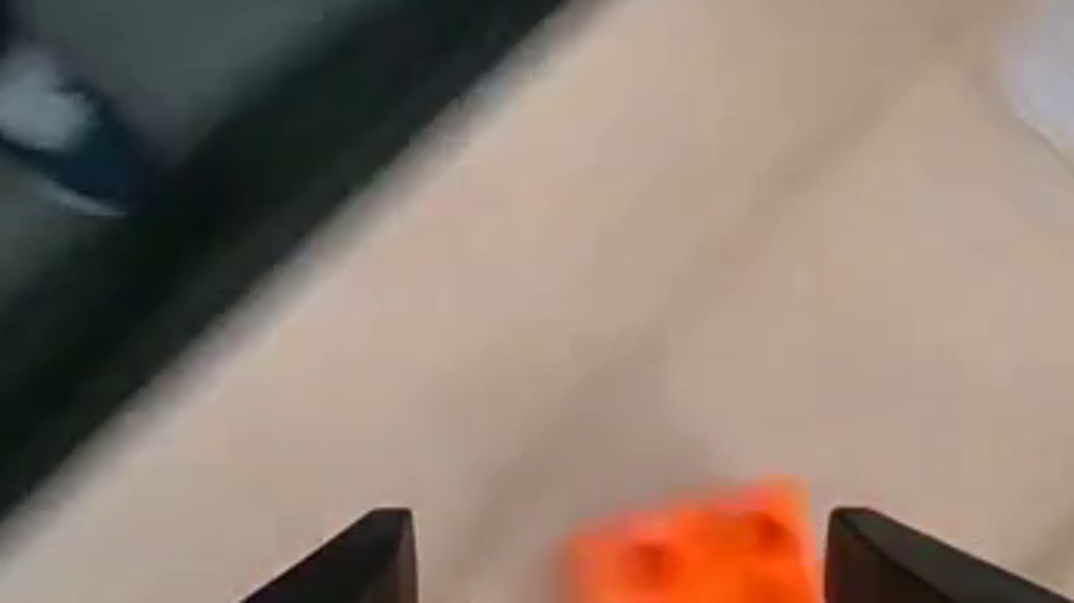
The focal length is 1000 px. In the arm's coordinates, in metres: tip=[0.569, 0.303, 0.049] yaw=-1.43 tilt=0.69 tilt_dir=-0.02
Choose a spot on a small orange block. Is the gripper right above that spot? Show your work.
Small orange block: pixel (693, 592)
Spot straight below the gripper: (584, 584)
Error right in the image: about 0.014 m
Error up in the image: about -0.002 m
Image right, in the arm's axes = (cos(yaw), sin(yaw)) = (cos(-1.43), sin(-1.43)) = (0.140, -0.990)
Image up, in the arm's axes = (-sin(yaw), cos(yaw)) = (0.990, 0.140)
Move = error right * image right + error up * image up = 0.014 * (0.140, -0.990) + (-0.002) * (0.990, 0.140) = (0.000, -0.014) m
Target = tip + move = (0.569, 0.303) + (0.000, -0.014) = (0.569, 0.289) m
Length of the move = sqrt(0.000^2 + (-0.014)^2) = 0.014 m
Lined up (within 0.02 m)? 0.014 < 0.02, so yes
